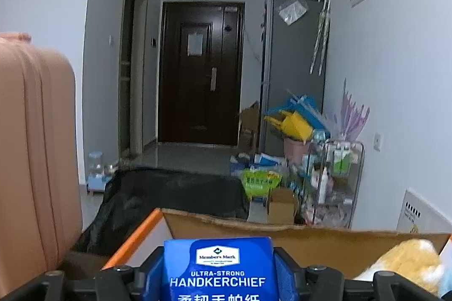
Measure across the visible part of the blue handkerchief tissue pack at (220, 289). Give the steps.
Real size ≈ 4.6 cm
Edges: (163, 291), (277, 288)
Size in pixels = √((277 − 163)² + (291 − 288)²) = 114 px
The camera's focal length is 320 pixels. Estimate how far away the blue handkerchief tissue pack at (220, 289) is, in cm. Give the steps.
Depth = focal length × real size / size in pixels = 320 × 4.6 / 114 = 12.9 cm
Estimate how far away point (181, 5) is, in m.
4.07
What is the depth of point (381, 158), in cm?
147.4
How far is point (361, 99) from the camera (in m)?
1.76
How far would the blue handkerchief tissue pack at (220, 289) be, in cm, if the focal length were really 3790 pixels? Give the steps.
Depth = focal length × real size / size in pixels = 3790 × 4.6 / 114 = 152.9 cm
